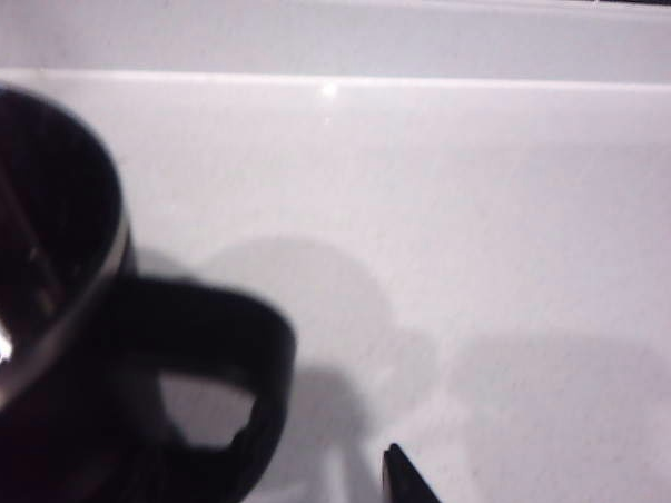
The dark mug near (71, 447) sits 3.5 centimeters from the gripper's fingertips.
